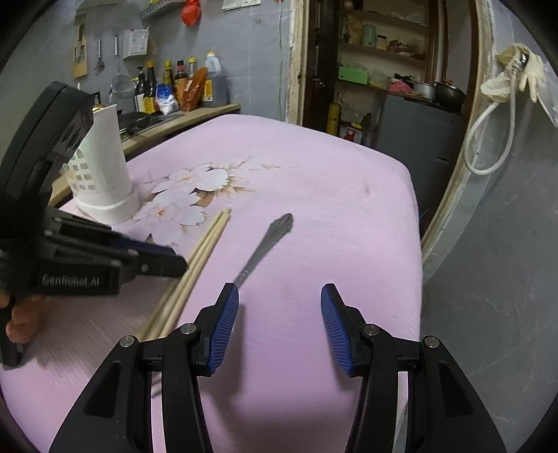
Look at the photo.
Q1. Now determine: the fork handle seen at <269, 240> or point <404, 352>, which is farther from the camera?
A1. the fork handle seen at <269, 240>

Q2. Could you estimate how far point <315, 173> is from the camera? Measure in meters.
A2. 0.275 meters from the camera.

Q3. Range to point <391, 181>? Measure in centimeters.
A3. 27.4 centimeters from the camera.

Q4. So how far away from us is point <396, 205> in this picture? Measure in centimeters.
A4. I'd estimate 22.6 centimeters.

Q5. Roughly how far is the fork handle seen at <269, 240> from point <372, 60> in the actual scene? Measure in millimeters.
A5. 2063 millimeters or so.

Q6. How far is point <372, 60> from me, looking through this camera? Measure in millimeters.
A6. 1280 millimeters, roughly.

